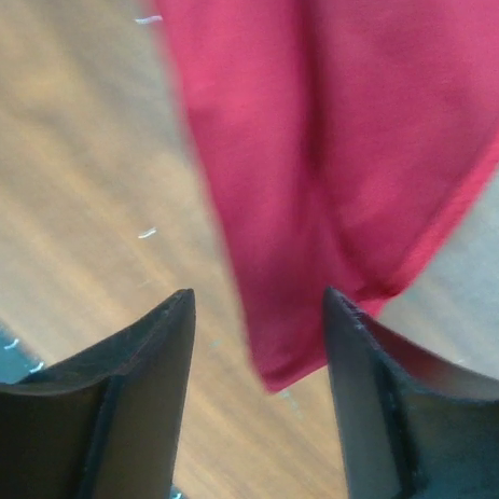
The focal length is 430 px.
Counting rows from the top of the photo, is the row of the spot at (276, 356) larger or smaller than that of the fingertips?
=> The row number is larger for the spot at (276, 356).
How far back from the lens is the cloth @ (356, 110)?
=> 14.0 cm or so.
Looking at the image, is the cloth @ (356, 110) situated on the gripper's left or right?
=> Should be right.
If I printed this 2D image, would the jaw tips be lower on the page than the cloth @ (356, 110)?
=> Yes.
